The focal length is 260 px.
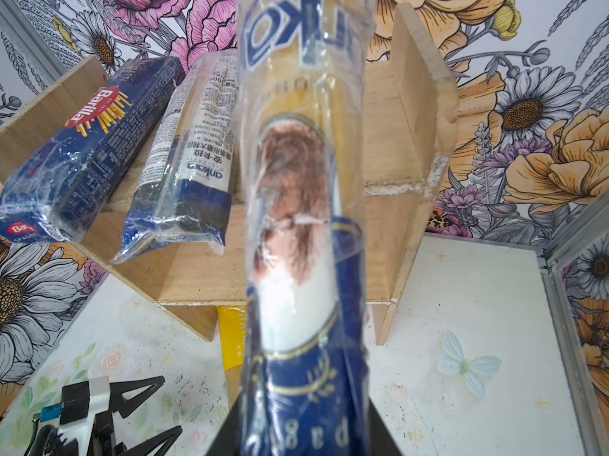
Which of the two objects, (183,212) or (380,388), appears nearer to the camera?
(183,212)

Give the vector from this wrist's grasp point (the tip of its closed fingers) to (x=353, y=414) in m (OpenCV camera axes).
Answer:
(0.012, -0.020, -0.041)

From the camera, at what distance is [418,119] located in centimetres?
21.7

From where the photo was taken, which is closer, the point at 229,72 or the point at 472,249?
the point at 229,72

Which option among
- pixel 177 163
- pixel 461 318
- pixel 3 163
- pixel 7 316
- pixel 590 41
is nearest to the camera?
pixel 177 163

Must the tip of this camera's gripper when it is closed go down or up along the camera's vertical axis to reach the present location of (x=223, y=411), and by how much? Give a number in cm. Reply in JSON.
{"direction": "down", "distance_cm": 29.0}

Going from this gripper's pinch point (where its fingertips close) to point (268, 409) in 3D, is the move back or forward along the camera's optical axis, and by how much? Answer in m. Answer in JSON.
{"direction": "back", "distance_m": 0.043}

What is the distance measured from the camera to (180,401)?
20.32 inches

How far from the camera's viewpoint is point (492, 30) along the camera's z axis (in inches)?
14.89

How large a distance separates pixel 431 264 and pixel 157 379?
2.024 ft

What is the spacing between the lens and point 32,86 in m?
0.61

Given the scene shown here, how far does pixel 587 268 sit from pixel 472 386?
0.35m

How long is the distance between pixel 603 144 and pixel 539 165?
0.260ft

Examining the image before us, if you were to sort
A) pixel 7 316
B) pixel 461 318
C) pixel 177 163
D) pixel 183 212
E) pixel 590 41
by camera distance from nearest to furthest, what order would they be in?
pixel 183 212 < pixel 177 163 < pixel 590 41 < pixel 461 318 < pixel 7 316

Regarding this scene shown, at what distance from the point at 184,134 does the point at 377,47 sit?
361mm

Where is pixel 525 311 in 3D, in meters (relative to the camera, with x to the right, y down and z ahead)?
(0.465, 0.166, 0.534)

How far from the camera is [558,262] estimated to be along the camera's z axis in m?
0.60

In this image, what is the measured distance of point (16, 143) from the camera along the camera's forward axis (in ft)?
0.81

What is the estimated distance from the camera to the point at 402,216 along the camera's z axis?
0.894 ft

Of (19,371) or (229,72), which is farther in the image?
(19,371)

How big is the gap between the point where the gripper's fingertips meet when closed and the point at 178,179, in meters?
0.16

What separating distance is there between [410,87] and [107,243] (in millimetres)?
393

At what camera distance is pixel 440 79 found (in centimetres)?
18.1

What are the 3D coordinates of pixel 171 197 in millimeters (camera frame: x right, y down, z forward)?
(-96, -20, 184)

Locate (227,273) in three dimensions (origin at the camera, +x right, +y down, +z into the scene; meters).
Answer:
(-0.131, 0.075, 0.431)

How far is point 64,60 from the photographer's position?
618 millimetres

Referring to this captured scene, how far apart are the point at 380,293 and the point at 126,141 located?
1.165 feet
